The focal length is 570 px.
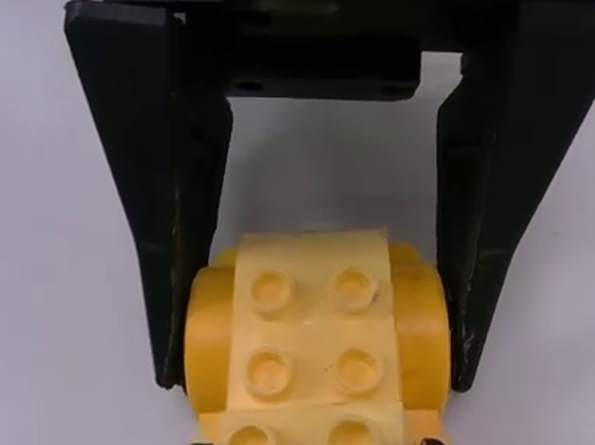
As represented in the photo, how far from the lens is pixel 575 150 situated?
0.176 metres

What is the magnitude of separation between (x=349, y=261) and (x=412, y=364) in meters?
0.024

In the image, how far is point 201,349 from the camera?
0.117 metres

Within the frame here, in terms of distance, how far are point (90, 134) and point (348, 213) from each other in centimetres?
9.1

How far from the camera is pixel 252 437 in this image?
3.65 inches

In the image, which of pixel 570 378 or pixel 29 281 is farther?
pixel 29 281

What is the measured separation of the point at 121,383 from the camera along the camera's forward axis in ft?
0.479

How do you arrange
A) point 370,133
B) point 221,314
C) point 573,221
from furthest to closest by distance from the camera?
point 370,133, point 573,221, point 221,314

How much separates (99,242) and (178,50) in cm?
8.4

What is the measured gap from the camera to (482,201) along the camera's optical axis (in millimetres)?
110

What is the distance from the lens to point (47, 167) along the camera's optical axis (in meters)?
0.187

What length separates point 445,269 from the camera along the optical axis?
0.426ft

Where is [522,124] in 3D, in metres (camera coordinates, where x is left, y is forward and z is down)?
(-0.041, 0.104, -0.018)

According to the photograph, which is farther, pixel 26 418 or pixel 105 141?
pixel 26 418

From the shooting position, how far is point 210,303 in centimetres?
11.9

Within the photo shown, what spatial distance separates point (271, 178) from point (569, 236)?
89 mm

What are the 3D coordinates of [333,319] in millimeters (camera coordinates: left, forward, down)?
(-7, 108, 19)

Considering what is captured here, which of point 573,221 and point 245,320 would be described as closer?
point 245,320

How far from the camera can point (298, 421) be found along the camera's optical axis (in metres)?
0.094

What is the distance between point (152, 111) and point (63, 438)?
0.285 ft

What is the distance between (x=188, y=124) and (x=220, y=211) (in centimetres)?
6.1

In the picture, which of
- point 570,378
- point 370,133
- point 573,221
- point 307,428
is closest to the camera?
point 307,428

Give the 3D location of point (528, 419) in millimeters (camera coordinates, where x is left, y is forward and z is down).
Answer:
(-56, 134, 48)
